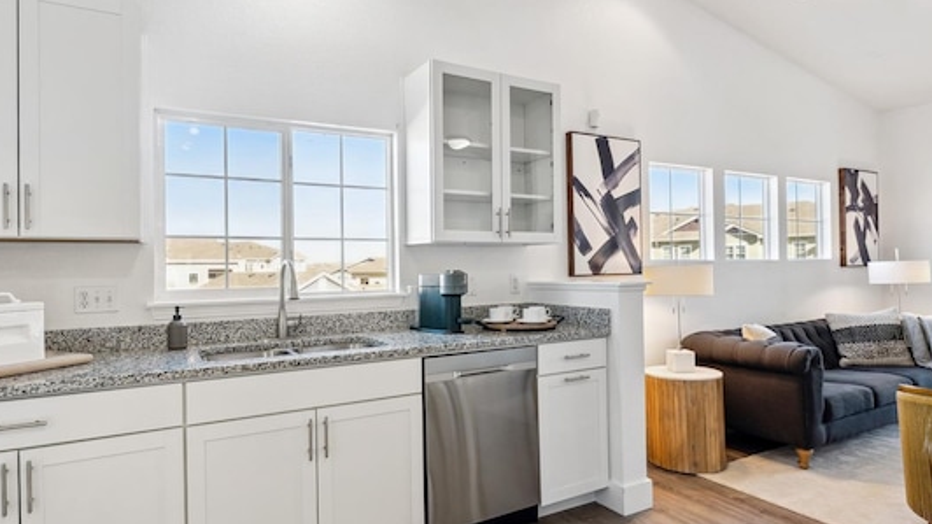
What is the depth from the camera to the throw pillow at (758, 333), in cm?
375.6
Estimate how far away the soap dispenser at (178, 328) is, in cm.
236.3
